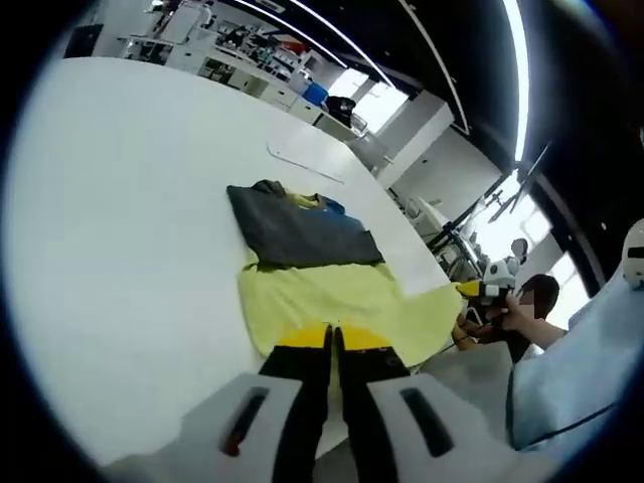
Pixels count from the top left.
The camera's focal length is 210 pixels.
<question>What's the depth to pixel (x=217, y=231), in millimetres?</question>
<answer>Maybe 249 millimetres.</answer>
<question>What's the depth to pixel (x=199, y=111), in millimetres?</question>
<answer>Its depth is about 415 millimetres.</answer>
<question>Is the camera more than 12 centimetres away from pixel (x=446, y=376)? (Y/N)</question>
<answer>Y</answer>
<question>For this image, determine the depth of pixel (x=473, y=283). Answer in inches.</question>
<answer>About 12.9 inches.</answer>
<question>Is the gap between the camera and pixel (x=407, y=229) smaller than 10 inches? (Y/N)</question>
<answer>N</answer>
